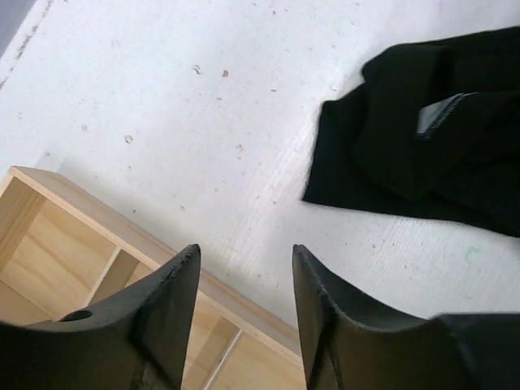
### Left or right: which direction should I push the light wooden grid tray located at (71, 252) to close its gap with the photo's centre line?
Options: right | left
right

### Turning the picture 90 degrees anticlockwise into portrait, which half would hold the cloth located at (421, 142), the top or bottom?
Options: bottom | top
top

